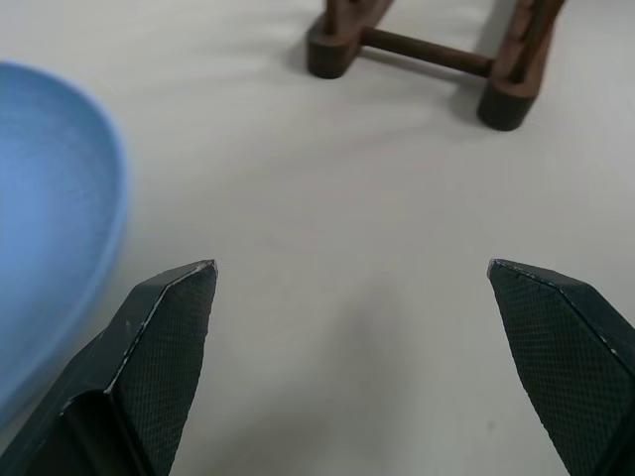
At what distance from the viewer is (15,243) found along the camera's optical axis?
14.3cm

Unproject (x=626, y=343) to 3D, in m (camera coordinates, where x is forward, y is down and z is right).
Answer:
(0.062, 0.017, 0.050)

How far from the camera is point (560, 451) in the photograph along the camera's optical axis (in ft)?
0.234

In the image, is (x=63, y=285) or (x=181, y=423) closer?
(x=181, y=423)

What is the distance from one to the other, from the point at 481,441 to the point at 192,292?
0.285 feet

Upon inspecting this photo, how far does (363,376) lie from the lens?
0.120m

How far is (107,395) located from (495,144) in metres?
0.189

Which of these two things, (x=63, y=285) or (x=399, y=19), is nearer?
(x=63, y=285)

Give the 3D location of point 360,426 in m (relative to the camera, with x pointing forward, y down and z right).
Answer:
(0.111, 0.053, 0.012)

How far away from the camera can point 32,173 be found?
16.1 cm

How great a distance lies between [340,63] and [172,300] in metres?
0.174

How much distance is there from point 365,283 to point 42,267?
114 millimetres

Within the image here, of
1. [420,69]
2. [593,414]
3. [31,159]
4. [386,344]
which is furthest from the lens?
[420,69]

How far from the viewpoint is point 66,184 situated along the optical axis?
0.155 m

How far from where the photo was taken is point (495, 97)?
0.609 feet

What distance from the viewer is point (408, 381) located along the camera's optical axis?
119 millimetres

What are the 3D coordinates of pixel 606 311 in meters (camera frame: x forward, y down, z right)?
(0.069, 0.013, 0.051)

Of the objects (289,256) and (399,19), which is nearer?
(289,256)

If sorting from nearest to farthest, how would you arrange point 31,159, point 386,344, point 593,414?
point 593,414 → point 386,344 → point 31,159

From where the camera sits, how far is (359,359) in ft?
0.406

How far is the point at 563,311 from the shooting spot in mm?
72

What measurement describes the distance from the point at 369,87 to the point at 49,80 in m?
0.151

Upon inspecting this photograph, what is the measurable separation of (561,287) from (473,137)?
13.2cm
